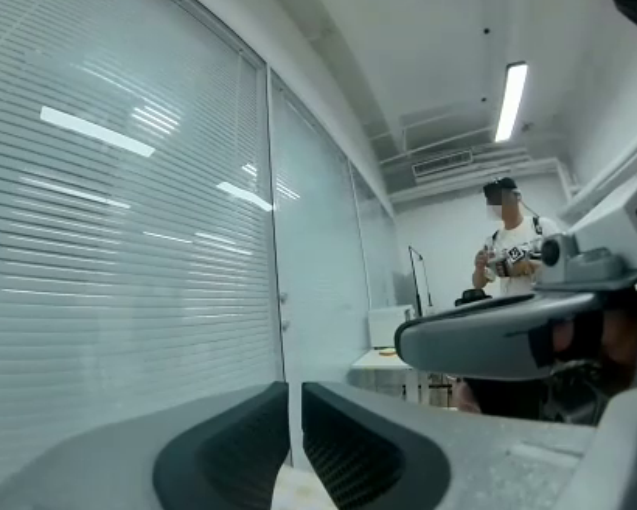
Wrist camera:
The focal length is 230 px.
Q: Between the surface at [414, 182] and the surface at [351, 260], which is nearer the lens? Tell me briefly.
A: The surface at [351, 260] is the nearer one.
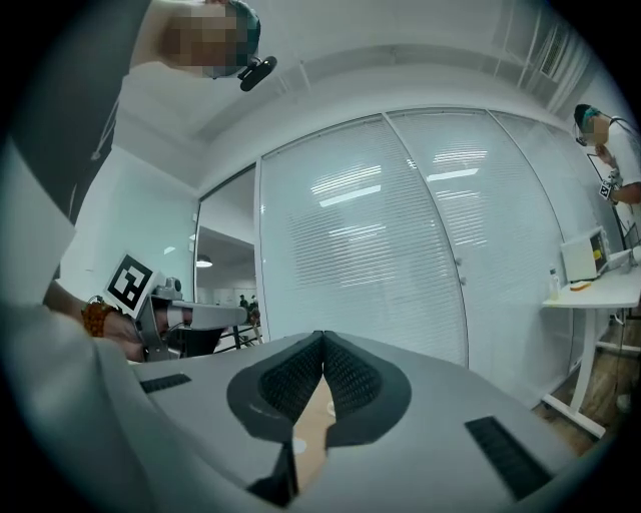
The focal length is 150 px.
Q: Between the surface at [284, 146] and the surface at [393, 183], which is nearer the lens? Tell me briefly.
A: The surface at [393, 183] is the nearer one.
